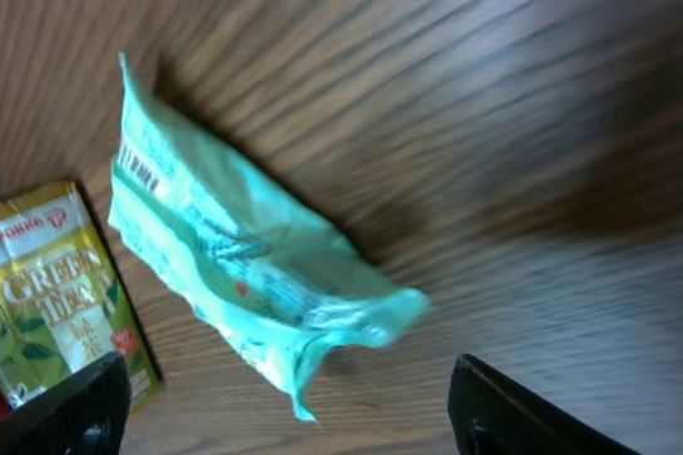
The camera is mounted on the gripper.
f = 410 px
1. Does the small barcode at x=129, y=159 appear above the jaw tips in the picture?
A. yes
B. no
A
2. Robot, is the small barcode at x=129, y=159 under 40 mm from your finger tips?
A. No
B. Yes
A
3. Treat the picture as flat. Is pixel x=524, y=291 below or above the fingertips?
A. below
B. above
B
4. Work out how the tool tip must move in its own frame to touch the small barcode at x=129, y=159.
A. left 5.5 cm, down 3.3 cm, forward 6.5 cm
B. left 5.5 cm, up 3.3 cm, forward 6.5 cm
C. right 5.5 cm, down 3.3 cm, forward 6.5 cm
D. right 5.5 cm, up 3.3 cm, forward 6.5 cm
B
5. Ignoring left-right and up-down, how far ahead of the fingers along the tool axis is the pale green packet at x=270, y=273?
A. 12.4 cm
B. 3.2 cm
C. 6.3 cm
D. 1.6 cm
B
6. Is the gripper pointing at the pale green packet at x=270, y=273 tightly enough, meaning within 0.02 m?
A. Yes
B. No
A
